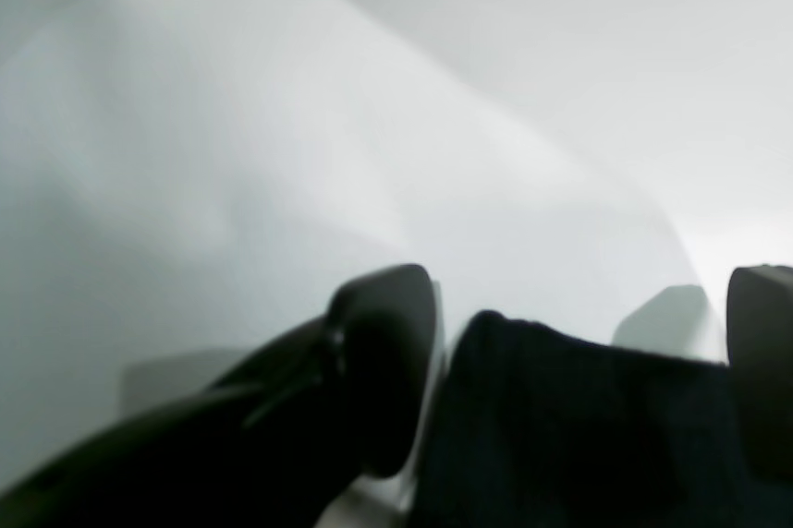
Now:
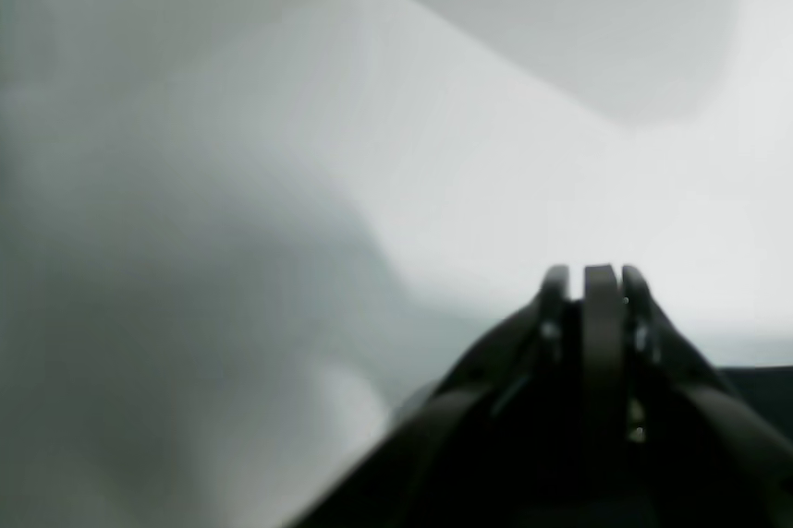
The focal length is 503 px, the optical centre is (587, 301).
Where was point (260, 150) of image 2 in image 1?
[42, 254]
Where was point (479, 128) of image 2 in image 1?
[438, 216]
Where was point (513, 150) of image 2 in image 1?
[498, 262]
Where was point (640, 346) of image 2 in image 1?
on the gripper
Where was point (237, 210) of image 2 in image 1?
[7, 372]
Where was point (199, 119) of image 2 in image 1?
out of view
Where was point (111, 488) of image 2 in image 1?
out of view
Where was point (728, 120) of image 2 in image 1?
out of view
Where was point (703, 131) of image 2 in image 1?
out of view
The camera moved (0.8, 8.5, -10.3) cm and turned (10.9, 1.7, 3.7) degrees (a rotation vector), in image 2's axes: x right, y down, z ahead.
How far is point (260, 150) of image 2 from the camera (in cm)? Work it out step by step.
Same point in image 1: (42, 254)
Lens distortion: too large to triangulate
Estimated depth ≈ 21.7 cm
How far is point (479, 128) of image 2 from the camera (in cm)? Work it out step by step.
Same point in image 1: (438, 216)
Lens distortion: small
Corrected for the turn = (438, 216) rotated by (-10.9, -1.7, -3.7) degrees = (421, 322)
Disparity in y = 322 - 128 = 194 px
Pixels from centre = 322 - 301 = 21 px
Depth = (focal length × move down - pixels from centre × move ahead) / disparity = (503 × 8.5 - 21 × (-10.3)) / 194 = (4275.5 - (-216.3)) / 194 = 4491.8 / 194 = 23.2 cm
